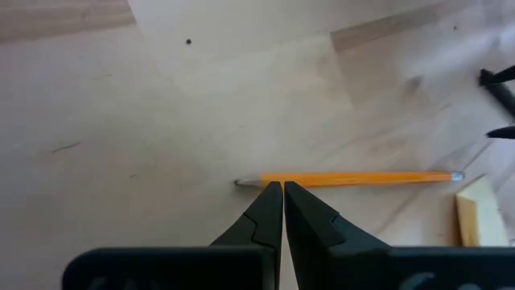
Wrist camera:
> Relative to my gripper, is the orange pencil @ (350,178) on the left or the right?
right
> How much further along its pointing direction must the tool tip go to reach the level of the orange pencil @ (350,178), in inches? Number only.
1.3
